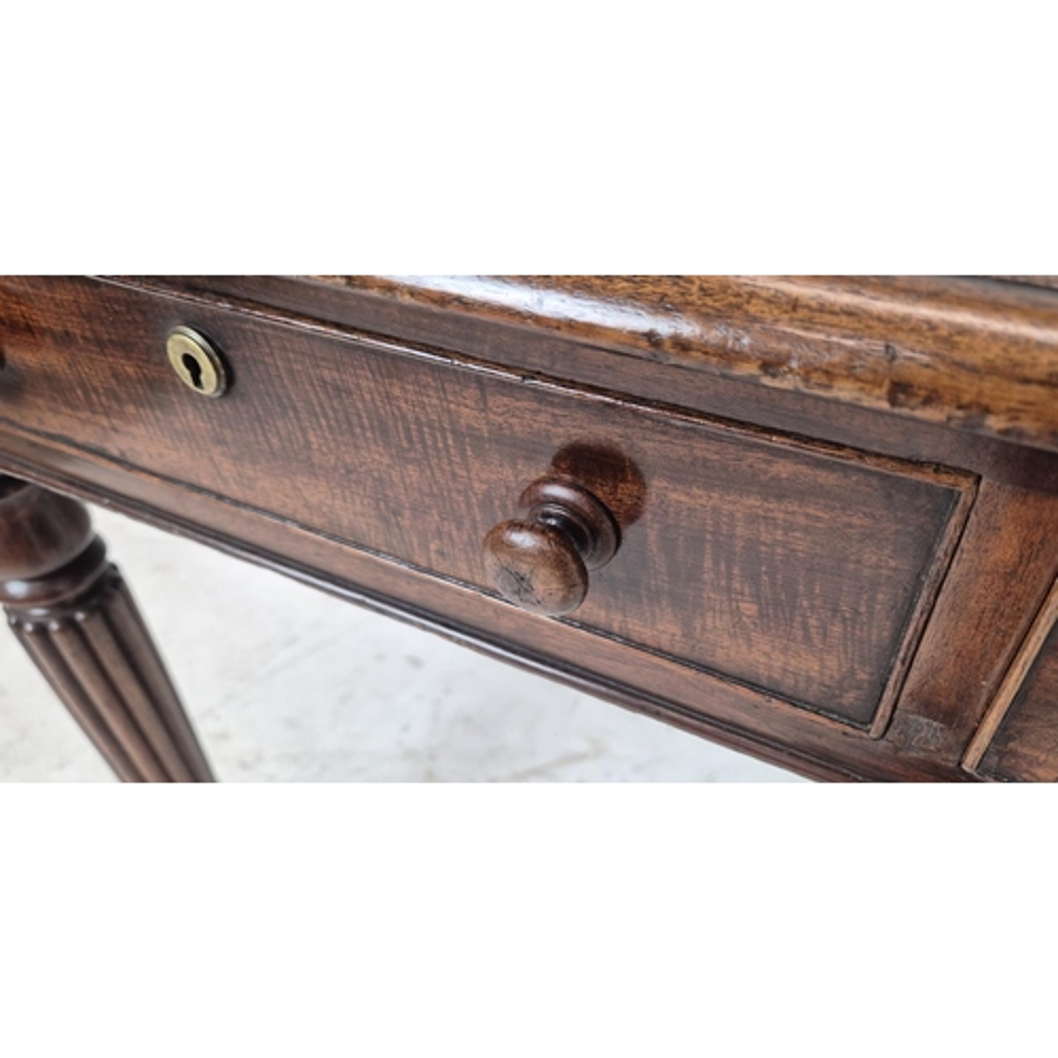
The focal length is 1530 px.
1. Which is closer: the turned wood knob seen at <551, 546>, the brass hardware?
(a) the brass hardware
(b) the turned wood knob
(b) the turned wood knob
2. Between the spot at <102, 398> and the brass hardware seen at <197, 362>, how far is it?
(a) 7.9 cm
(b) 4.6 cm
(c) 2.7 cm
(d) 1.6 cm
(a) 7.9 cm
3. What distance separates the spot at <754, 642> from the camera?
(a) 52.4 cm
(b) 176.3 cm
(c) 323.4 cm
(d) 96.1 cm
(a) 52.4 cm
4. the depth at the spot at <350, 430>?
(a) 88.3 cm
(b) 55.5 cm
(b) 55.5 cm
5. Do you think the spot at <923, 699> or the spot at <102, 398> is closer to the camera?
(a) the spot at <102, 398>
(b) the spot at <923, 699>
(b) the spot at <923, 699>
